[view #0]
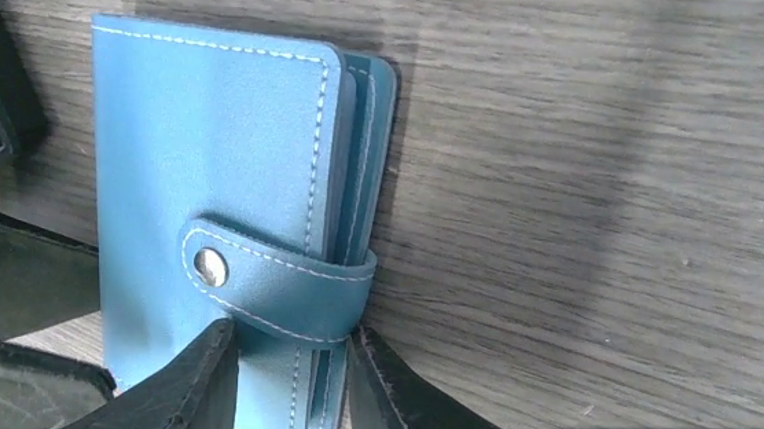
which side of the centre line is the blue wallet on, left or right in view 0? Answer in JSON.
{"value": "left"}
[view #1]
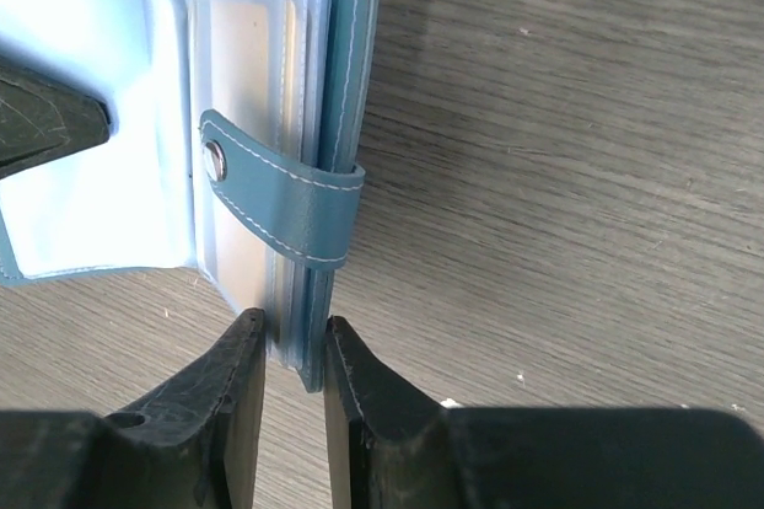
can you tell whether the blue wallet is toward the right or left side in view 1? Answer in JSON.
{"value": "left"}
